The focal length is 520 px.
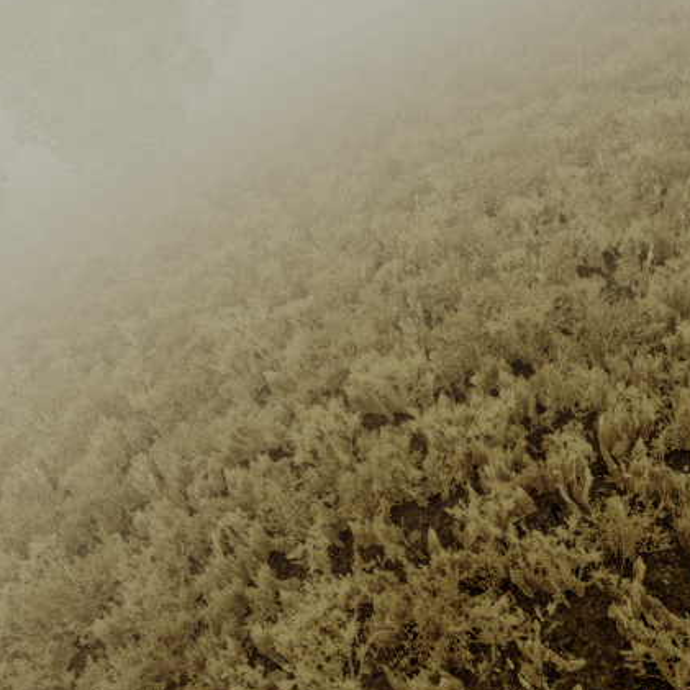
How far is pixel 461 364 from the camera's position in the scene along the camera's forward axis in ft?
17.1

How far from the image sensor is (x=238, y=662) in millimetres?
3642

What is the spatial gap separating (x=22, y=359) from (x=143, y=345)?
292 cm

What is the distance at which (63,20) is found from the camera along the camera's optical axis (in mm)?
19253

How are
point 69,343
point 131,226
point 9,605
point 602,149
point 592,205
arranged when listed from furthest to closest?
point 131,226 → point 69,343 → point 602,149 → point 592,205 → point 9,605

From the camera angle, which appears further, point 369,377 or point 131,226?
point 131,226

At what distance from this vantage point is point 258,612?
3939 millimetres

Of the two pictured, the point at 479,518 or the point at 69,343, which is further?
the point at 69,343

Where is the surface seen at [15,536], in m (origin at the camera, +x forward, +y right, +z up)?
(5.23, -3.16, -1.83)

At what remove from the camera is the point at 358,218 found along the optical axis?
8658mm

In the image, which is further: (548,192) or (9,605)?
(548,192)

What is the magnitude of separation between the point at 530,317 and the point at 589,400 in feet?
2.92

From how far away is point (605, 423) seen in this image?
12.3 feet

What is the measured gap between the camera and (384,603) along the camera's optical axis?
3.31 metres

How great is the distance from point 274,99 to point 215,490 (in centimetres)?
2287

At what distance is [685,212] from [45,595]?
22.5 ft

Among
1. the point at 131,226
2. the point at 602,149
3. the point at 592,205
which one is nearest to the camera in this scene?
the point at 592,205

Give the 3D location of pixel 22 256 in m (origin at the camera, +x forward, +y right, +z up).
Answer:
(15.97, -9.58, 2.67)

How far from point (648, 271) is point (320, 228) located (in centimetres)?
553

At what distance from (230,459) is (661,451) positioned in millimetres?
3811

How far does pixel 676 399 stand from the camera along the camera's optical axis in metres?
3.59

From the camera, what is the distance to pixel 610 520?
125 inches

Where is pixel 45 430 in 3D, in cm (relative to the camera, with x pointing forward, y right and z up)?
(707, -391, -110)
